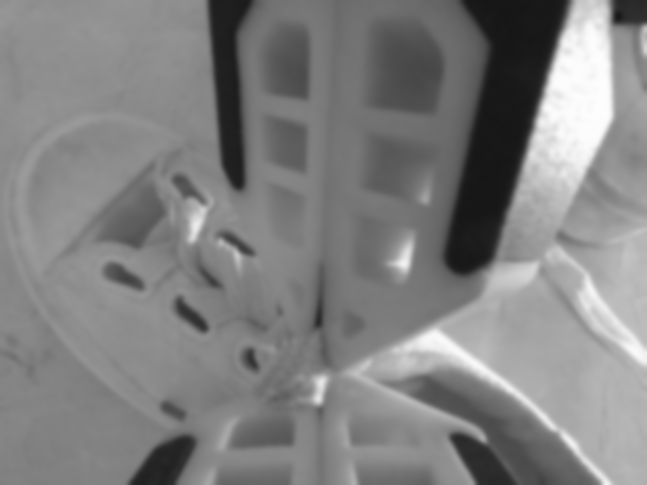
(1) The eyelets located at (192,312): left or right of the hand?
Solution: left
